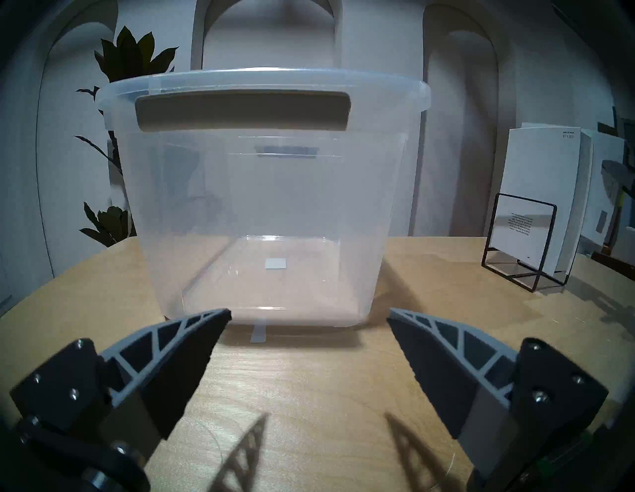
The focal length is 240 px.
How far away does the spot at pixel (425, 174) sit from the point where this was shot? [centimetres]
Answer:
163.7
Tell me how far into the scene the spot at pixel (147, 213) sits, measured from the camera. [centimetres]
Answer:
20.4
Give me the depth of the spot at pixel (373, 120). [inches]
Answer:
6.8
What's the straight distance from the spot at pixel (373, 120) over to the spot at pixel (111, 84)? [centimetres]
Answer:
20.9
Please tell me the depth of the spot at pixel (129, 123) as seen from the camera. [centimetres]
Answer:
16.4
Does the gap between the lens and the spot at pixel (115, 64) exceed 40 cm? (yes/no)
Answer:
yes
